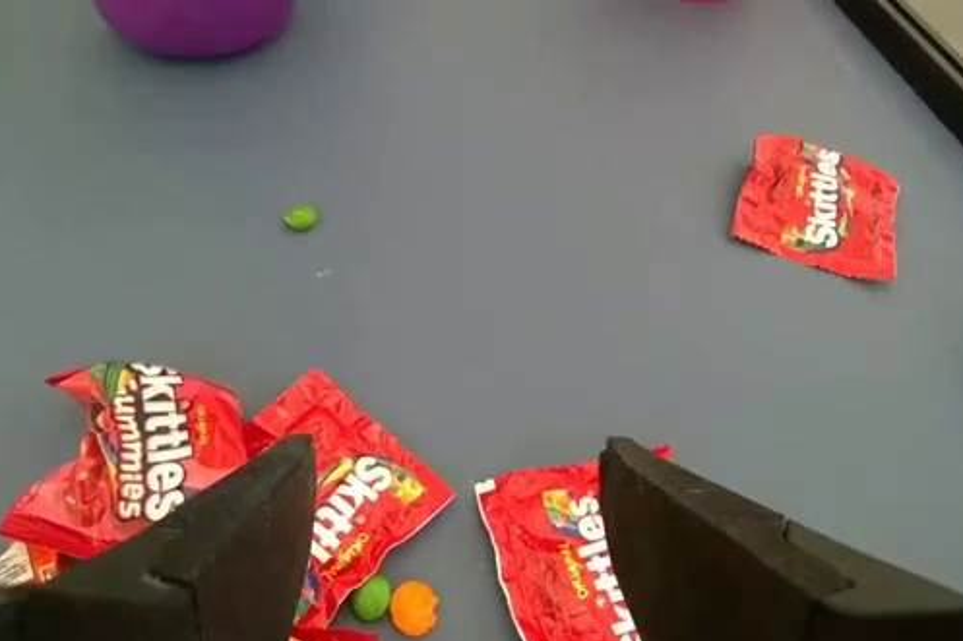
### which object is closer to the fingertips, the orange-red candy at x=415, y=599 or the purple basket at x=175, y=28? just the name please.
The orange-red candy

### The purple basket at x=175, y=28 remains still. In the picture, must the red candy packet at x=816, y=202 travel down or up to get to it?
Up

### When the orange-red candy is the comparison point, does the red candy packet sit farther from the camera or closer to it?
Farther

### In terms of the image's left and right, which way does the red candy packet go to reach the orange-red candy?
Left

